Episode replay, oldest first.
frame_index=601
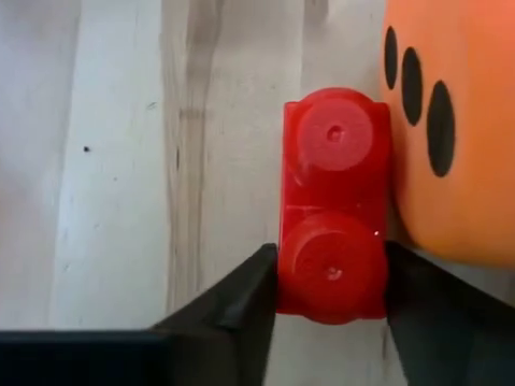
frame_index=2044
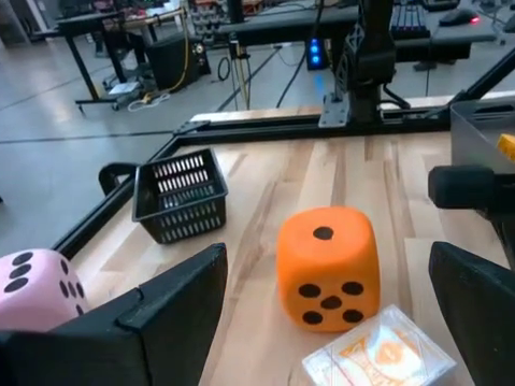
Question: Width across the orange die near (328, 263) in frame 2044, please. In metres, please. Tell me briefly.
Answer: Probably around 0.078 metres.

